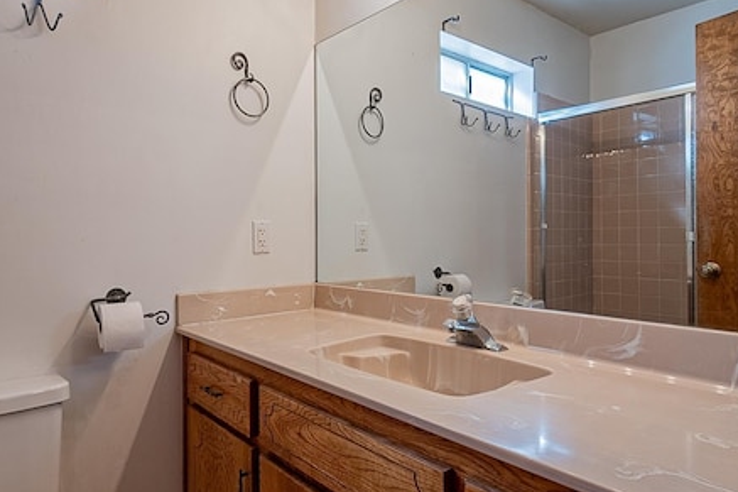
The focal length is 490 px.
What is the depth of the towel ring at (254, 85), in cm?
177.6
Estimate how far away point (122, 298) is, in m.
1.471
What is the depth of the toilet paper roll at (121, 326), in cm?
137.1
